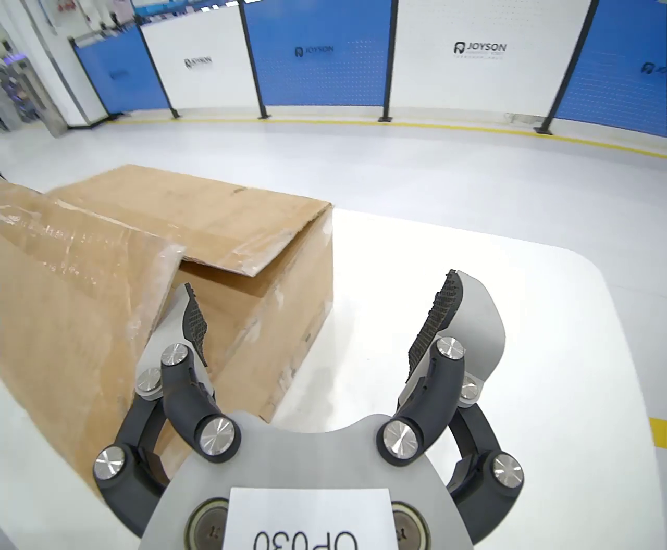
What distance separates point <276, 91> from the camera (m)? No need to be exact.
It's roughly 2.68 m from the lens.
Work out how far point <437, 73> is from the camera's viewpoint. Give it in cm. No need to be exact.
The camera is 207 cm from point <437, 73>.
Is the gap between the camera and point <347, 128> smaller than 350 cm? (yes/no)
yes
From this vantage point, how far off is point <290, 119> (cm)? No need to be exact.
It's about 276 cm away.
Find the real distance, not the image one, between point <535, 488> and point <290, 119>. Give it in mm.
Straight line: 3199 mm.
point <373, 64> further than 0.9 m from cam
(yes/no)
yes
